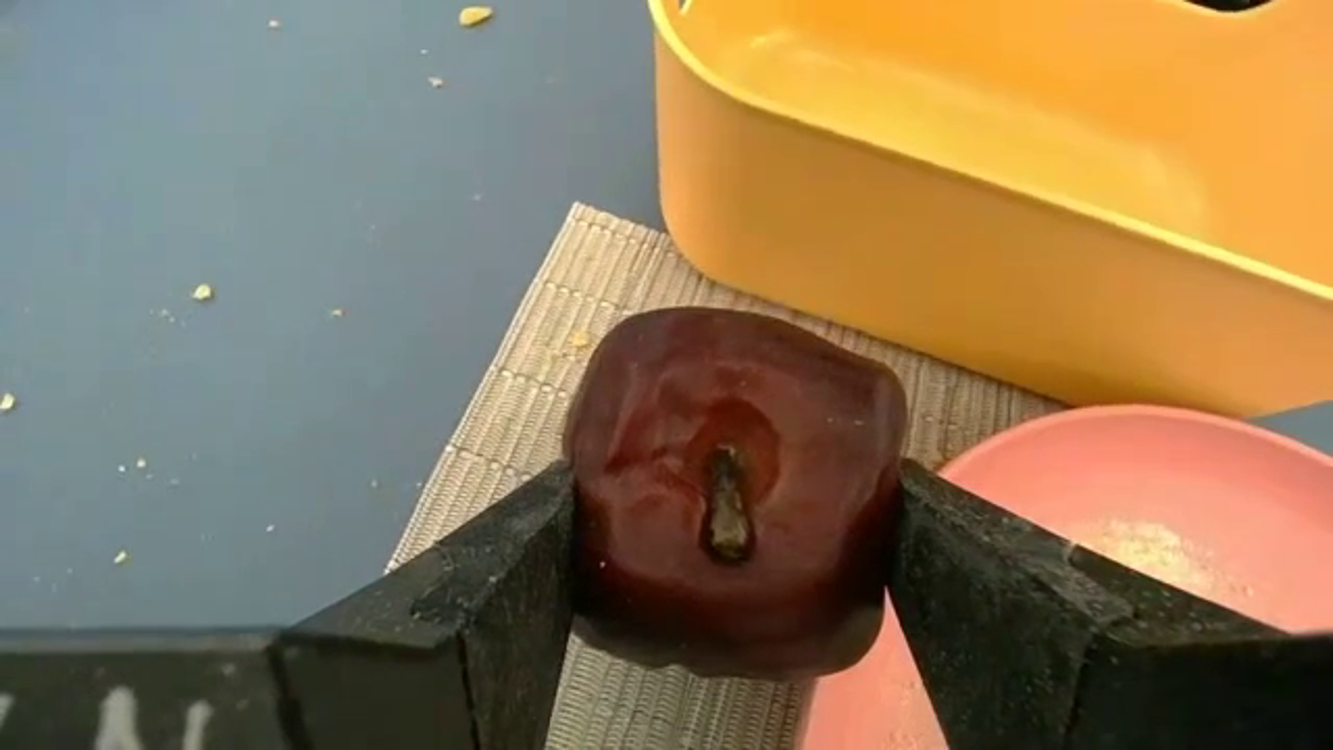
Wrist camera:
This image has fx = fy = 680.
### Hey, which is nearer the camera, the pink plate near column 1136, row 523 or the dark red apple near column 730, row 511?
dark red apple

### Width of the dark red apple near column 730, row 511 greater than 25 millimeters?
yep

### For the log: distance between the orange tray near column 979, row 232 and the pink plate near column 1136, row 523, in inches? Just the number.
3.7

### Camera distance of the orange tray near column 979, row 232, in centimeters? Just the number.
13.7

